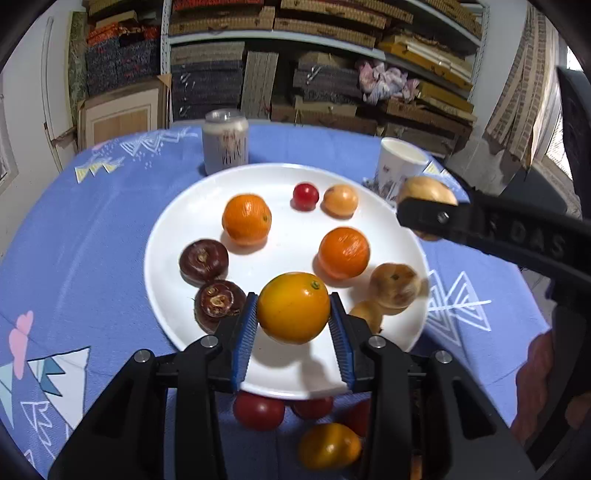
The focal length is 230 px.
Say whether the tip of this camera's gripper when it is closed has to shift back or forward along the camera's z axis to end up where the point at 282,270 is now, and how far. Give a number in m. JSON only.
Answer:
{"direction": "forward", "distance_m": 0.072}

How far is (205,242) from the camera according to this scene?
182 mm

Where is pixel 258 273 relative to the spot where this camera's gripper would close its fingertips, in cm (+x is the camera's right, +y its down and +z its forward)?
(-2.9, -0.8, 6.6)

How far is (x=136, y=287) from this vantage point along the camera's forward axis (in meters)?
0.172

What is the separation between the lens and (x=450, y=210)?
8.9 cm

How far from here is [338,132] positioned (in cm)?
47.8

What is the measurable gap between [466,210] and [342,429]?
0.134 metres

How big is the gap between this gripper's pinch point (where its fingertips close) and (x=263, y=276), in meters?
0.070

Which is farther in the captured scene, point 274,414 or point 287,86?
point 287,86

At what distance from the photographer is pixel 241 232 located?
0.624ft

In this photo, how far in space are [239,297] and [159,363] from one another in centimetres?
8.9

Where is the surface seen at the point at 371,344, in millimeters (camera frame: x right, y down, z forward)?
(29, 37, 73)

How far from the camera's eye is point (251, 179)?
0.262 m

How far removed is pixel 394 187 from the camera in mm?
285

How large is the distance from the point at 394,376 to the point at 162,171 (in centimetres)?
37.2

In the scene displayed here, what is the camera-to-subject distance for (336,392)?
0.359ft

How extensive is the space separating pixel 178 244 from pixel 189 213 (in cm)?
3.8

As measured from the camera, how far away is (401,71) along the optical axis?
36.29 inches

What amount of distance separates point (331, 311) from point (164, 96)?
1260 mm

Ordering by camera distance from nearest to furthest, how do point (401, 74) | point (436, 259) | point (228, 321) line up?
point (228, 321), point (436, 259), point (401, 74)

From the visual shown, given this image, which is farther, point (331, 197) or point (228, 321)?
point (331, 197)

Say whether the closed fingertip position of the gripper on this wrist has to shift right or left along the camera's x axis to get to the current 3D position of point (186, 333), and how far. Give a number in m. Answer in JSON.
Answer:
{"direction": "left", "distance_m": 0.067}

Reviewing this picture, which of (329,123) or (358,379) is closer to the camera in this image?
(358,379)

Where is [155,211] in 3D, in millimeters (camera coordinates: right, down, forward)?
(-167, -38, 241)

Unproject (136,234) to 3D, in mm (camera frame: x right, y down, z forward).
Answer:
(-175, -10, 214)

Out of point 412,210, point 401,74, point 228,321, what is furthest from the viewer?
point 401,74

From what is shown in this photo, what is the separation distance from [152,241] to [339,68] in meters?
1.275
